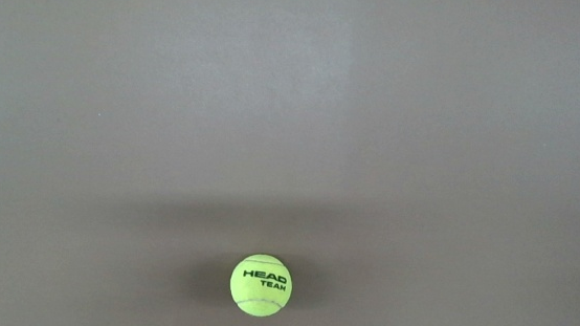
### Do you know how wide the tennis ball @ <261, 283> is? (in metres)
I'd say 0.064 m.

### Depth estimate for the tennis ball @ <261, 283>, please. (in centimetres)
It's 41.4 cm away.

